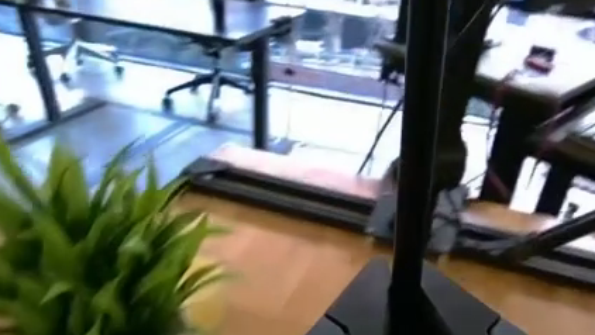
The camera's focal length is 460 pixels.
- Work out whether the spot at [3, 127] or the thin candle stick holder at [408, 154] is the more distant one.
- the spot at [3, 127]
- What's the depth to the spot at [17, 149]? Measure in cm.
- 264.9 cm
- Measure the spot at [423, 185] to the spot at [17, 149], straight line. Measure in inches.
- 117.5 in
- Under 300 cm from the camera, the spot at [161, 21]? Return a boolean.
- true
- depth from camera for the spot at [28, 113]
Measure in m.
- 3.004 m
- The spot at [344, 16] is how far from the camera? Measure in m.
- 3.319 m
